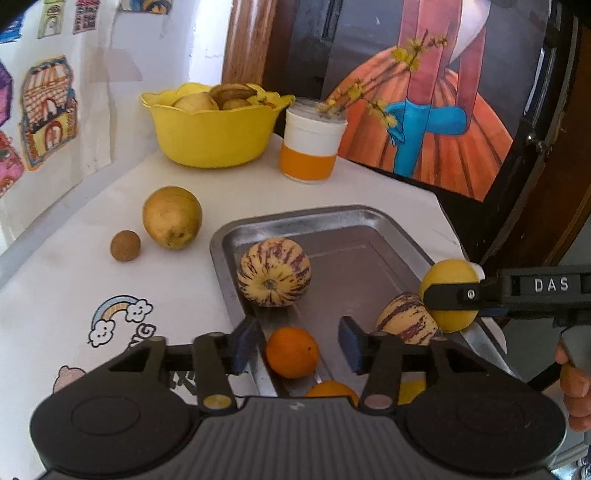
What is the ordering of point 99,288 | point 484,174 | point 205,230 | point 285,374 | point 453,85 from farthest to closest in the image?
1. point 484,174
2. point 453,85
3. point 205,230
4. point 99,288
5. point 285,374

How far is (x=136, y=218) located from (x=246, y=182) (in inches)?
5.70

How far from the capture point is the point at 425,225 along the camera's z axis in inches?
13.59

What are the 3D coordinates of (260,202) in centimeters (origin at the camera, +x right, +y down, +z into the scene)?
(-4.2, -6.2, 30.7)

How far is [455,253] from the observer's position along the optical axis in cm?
30.9

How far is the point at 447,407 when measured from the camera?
0.168 ft

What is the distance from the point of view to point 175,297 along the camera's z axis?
191 millimetres

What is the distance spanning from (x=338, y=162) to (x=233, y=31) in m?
0.299

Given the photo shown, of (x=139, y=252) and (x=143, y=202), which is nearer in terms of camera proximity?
(x=139, y=252)

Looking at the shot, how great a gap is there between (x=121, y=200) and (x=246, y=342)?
0.261 m

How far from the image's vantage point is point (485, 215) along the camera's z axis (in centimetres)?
75.7

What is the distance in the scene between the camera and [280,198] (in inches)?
12.64

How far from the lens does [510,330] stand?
627mm

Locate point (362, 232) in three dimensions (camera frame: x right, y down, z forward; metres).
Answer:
(0.070, -0.025, 0.290)

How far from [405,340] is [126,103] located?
1.315 feet

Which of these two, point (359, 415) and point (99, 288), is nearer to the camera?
point (359, 415)

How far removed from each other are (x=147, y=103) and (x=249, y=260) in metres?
0.296

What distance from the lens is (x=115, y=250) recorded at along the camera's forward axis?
193mm

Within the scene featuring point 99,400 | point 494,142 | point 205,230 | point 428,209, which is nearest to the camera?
point 99,400

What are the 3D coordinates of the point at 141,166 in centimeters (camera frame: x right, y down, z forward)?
(-22.1, -12.7, 32.6)

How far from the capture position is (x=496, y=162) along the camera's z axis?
2.060ft

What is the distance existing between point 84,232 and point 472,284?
1.072ft
